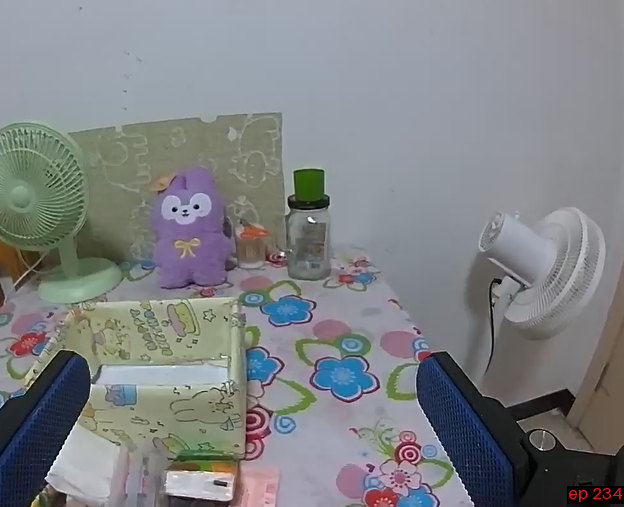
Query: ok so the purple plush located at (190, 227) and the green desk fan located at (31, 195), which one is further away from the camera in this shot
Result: the purple plush
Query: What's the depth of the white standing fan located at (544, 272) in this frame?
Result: 27.7 inches
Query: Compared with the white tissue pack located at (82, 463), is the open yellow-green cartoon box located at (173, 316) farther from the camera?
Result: yes
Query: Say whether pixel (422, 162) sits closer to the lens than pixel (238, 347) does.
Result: no
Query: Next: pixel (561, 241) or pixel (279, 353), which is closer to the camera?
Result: pixel (279, 353)
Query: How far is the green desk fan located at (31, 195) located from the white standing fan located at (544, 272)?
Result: 36.6 inches
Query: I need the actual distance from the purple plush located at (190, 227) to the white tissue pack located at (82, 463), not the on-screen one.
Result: 18.0 inches
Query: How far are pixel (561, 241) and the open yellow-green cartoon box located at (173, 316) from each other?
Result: 28.7 inches
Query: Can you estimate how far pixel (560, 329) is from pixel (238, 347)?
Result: 25.6 inches
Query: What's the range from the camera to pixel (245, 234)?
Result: 27.3 inches
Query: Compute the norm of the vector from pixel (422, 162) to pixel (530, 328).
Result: 16.2 inches
